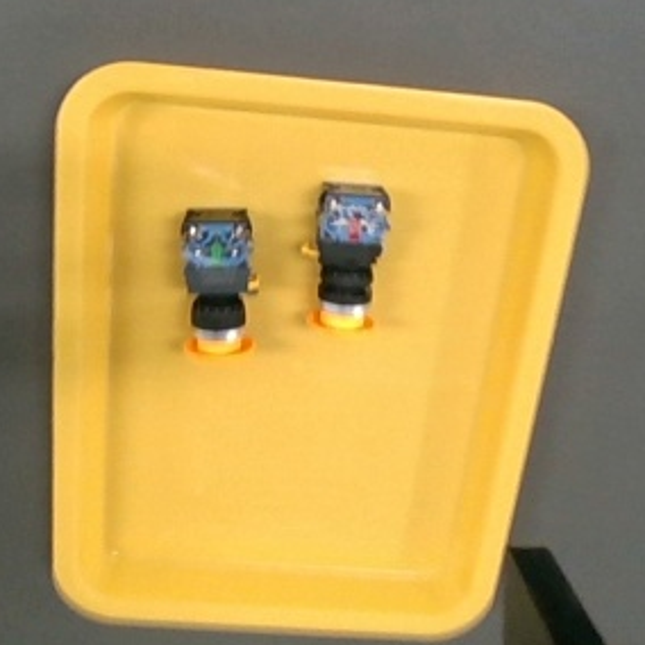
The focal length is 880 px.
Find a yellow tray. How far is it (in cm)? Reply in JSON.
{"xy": [319, 480], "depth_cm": 53.4}
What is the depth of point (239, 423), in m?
0.52
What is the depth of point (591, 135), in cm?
46.7
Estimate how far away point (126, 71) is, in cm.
41.8
